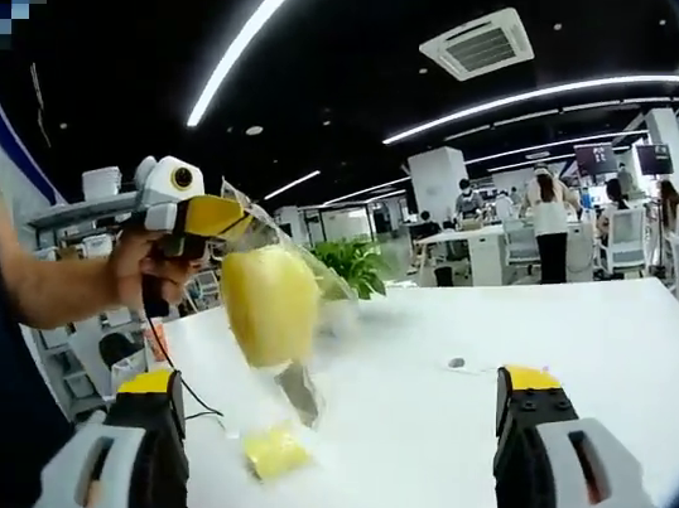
Query: Find the distance between point column 544, row 393 and point column 177, row 363. Use centimetres.
Result: around 105.3 cm
Query: Find the distance between point column 404, row 167 and point column 491, row 354. Use centimetres.
Result: around 561.9 cm
Query: Find the distance between point column 447, row 135 and point column 183, row 63. Use centimetres.
Result: around 459.7 cm
Query: How far does the camera sit from point column 232, row 204 (centimetres)?
Result: around 16.5 cm
